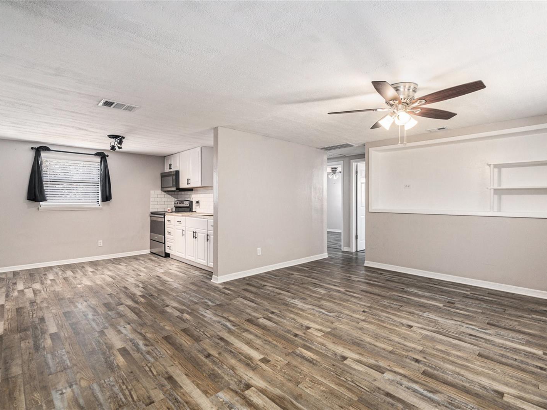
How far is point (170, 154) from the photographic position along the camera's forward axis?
22.9 feet

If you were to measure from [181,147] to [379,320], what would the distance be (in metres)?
4.69

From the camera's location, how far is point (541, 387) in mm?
2057

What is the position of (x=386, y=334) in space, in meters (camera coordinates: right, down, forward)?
(1.05, 1.20, 2.82)

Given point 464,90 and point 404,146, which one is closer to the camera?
point 464,90

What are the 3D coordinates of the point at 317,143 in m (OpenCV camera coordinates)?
(0.82, -1.15, 5.70)

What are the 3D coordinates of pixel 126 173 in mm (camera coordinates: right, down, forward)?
(-3213, -700, 6712)

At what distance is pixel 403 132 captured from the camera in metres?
4.93

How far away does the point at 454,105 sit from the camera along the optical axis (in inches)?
137

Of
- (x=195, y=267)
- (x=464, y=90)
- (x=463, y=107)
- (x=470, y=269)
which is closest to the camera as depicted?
(x=464, y=90)

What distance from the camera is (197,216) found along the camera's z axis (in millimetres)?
5562

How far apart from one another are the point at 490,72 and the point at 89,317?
4.49 metres

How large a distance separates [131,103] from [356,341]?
11.0ft

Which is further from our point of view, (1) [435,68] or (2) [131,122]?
(2) [131,122]

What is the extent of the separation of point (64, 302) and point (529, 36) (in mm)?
5101

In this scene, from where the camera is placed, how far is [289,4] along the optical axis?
1.76 meters

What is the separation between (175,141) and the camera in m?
5.42

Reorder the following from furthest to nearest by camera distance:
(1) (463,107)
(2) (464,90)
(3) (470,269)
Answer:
(3) (470,269)
(1) (463,107)
(2) (464,90)

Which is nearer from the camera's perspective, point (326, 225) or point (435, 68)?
point (435, 68)

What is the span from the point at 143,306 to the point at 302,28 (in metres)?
3.26

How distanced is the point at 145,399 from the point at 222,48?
243 cm

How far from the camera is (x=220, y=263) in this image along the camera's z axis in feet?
14.9

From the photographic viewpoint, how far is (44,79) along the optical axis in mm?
2728
